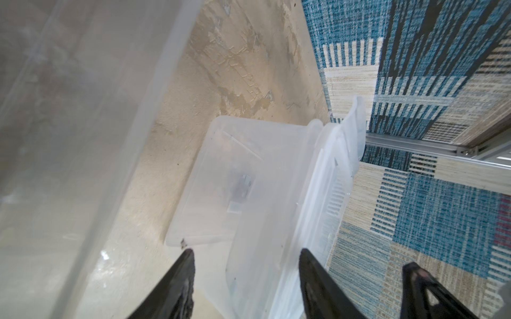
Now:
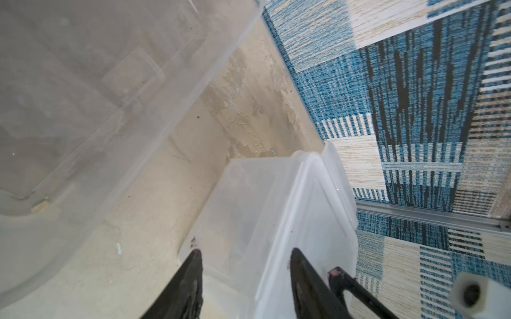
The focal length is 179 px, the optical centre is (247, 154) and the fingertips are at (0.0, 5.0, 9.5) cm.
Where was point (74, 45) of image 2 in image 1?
out of view
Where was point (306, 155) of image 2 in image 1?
[327, 134]
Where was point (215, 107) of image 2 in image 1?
[197, 44]
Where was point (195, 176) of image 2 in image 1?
[181, 149]
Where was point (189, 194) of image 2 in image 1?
[176, 173]
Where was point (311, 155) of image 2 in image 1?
[333, 133]
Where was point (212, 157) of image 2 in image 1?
[199, 120]
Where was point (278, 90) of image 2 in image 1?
[280, 5]
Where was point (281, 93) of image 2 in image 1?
[284, 9]
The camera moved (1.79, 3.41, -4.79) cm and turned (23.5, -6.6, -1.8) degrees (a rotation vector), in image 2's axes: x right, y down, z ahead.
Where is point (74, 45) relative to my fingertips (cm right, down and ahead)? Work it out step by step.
In image 1: out of view, so can't triangulate
Estimated depth ≈ 12.6 cm
Right of the camera ≈ -12.2 cm
Down from the camera ≈ -7.3 cm
Offset = (right, down, depth) - fingertips = (-12.2, -7.3, 12.6) - (0.0, 5.0, 9.5) = (-12.2, -12.3, 3.1) cm
Would closing now pinch that exact spot? no
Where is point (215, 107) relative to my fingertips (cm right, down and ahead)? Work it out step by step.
In image 1: (197, 44)
Lens distortion: small
Corrected for the turn = (197, 44) rotated by (-23.5, 6.6, 1.8) degrees = (226, 129)
Parallax in y = 129 - 107 = 22 px
Pixels from centre = 129 - 154 = -25 px
Depth = (focal length * move down - pixels from centre * move ahead) / parallax = (179 * 3.41 - (-25) * (-4.79)) / 22 = (610.39 - 119.75) / 22 = 490.64 / 22 = 22.3 cm
Right of the camera ≈ -4.0 cm
Down from the camera ≈ -5.5 cm
Offset = (right, down, depth) - fingertips = (-4.0, -5.5, 22.3) - (0.0, 5.0, 9.5) = (-4.0, -10.5, 12.8) cm
Would closing now pinch that exact spot? no
